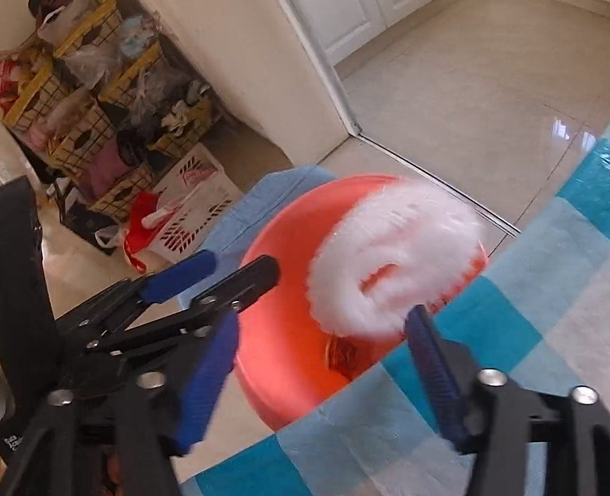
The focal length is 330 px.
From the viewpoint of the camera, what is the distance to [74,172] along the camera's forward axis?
109.1 cm

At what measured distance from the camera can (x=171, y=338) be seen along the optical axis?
0.398ft

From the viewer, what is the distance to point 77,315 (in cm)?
16.5

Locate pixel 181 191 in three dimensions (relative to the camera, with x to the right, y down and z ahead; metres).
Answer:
(-0.443, -0.197, 1.127)

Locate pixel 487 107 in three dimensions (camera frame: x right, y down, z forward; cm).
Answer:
(56.9, -43.8, 87.2)

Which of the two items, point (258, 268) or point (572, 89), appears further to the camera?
point (572, 89)

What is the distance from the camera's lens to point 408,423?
0.368ft

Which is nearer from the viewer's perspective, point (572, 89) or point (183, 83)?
point (572, 89)

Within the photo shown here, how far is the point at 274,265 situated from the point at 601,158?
0.611 feet

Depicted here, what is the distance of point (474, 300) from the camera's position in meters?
0.124

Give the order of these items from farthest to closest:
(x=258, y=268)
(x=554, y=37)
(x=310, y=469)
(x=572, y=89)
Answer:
(x=554, y=37) → (x=572, y=89) → (x=258, y=268) → (x=310, y=469)

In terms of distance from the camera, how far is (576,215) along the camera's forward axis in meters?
0.115

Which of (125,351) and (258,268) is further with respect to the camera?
(258,268)

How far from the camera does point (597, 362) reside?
0.283ft

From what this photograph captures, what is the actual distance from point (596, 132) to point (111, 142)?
1.601 m

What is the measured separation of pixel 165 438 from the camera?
6.5 centimetres

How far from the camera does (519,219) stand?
0.687m

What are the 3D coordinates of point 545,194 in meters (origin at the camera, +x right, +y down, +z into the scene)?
(0.604, -0.129, 0.676)

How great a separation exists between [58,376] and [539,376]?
0.607ft

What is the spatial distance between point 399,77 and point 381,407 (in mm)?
1249

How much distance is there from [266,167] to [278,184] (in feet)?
2.639

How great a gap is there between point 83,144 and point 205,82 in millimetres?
534

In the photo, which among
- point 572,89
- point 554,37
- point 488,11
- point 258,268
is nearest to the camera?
point 258,268
